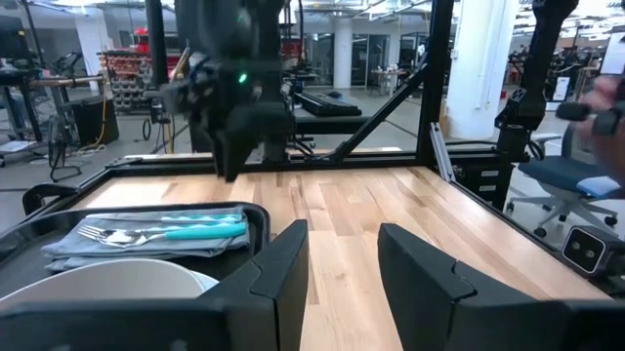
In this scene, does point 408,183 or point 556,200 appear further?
point 556,200

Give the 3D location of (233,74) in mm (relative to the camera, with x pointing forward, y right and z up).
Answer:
(315, -81, 104)

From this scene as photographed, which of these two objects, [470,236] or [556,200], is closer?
[470,236]

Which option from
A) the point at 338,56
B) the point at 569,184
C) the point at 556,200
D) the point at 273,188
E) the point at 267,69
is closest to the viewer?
the point at 267,69

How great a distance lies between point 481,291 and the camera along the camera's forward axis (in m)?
0.06

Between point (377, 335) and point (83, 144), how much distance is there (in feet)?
12.57

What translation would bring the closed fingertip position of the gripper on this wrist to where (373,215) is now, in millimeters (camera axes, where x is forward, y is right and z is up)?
(412, 86, -43)

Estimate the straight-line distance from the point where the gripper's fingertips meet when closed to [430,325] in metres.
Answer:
0.05

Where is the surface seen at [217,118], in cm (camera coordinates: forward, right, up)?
(33.7, -10.4, 6.4)

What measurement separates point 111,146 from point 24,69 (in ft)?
3.15

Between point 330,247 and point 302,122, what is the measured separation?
0.58 metres

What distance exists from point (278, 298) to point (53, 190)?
0.64 metres

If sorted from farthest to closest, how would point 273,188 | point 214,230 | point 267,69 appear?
point 273,188, point 214,230, point 267,69

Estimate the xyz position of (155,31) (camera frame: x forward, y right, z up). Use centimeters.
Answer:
(90.8, -46.2, 42.6)

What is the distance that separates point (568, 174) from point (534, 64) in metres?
1.48

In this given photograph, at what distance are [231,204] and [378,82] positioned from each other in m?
4.27

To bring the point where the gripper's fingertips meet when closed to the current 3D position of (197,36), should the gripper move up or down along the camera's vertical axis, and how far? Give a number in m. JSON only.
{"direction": "up", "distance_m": 0.167}

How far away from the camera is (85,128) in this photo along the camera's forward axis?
3230 mm

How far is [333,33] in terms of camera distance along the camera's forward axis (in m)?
4.21

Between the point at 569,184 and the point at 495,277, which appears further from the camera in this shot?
the point at 569,184

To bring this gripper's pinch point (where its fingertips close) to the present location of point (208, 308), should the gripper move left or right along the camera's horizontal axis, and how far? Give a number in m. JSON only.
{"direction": "left", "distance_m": 0.022}

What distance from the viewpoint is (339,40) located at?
4240mm

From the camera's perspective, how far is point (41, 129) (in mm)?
3293

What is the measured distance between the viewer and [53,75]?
335.9 cm

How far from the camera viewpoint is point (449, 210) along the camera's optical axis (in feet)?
1.77

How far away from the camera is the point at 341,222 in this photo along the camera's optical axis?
0.50 m

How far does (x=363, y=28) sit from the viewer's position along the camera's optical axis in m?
4.22
